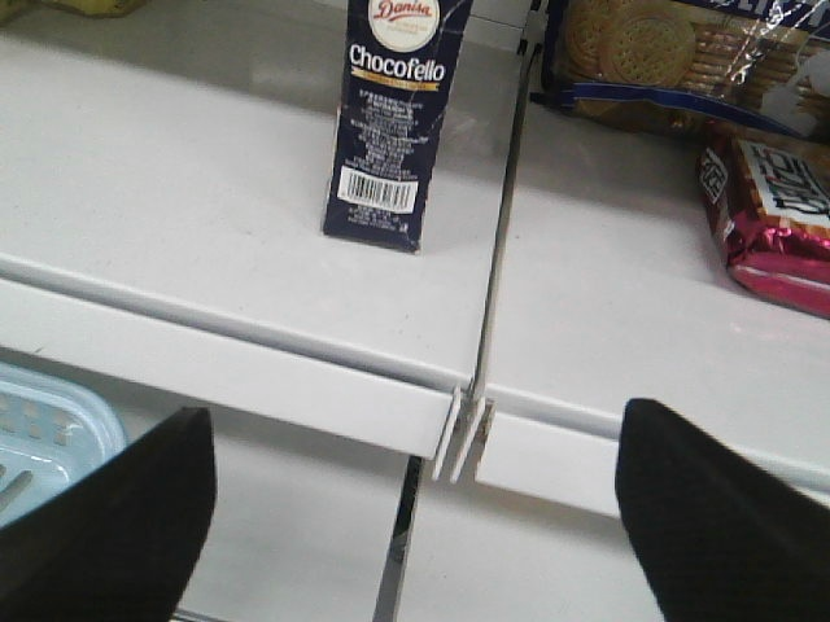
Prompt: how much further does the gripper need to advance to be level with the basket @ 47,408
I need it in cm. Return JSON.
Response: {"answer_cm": 21.9}

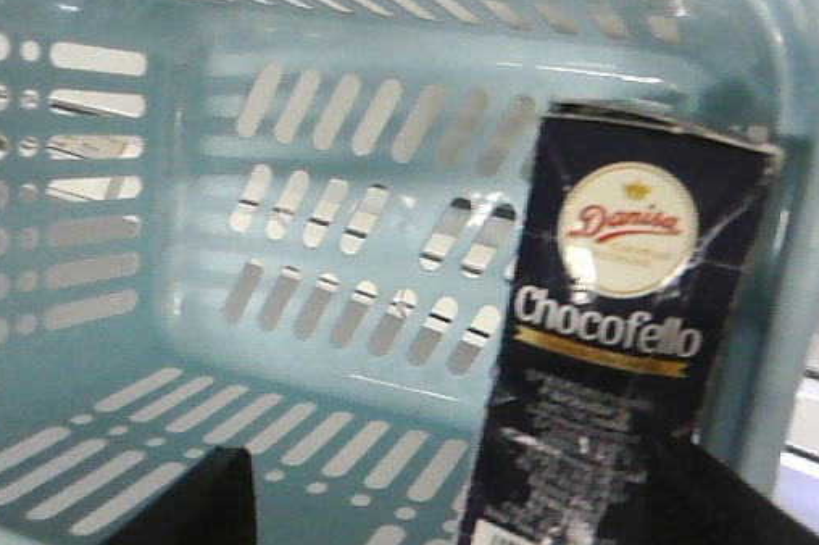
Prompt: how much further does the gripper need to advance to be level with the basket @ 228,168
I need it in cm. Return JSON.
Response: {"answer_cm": 23.7}

